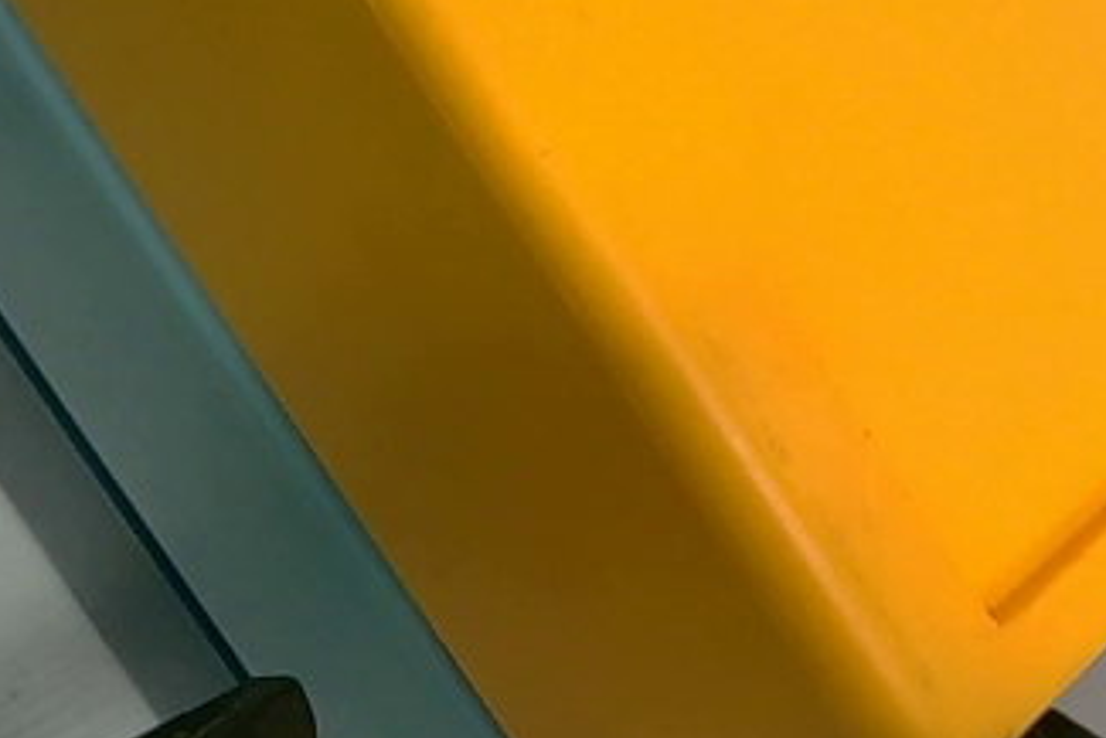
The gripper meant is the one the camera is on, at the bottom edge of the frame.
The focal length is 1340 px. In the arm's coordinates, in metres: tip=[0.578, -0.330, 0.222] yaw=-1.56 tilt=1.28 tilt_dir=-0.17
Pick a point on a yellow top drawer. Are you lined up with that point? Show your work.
Yellow top drawer: pixel (801, 185)
Going straight down, the gripper lands at: (633, 706)
Offset right in the picture: about -0.007 m (measured in the arm's xy plane; from this camera angle, the point appears right of the landing spot)
Offset up in the picture: about 0.041 m
Picture right, in the arm's axes = (cos(yaw), sin(yaw)) = (cos(-1.56), sin(-1.56)) = (0.011, -1.000)
Picture up, in the arm's axes = (-sin(yaw), cos(yaw)) = (1.000, 0.011)
Move = offset right * picture right + offset up * picture up = -0.007 * (0.011, -1.000) + 0.041 * (1.000, 0.011) = (0.041, 0.007) m
Goal = tip + move = (0.578, -0.330) + (0.041, 0.007) = (0.619, -0.323) m
Distance to move = sqrt(0.041^2 + 0.007^2) = 0.042 m
Lined up (within 0.02 m)? 0.042 >= 0.02, so no
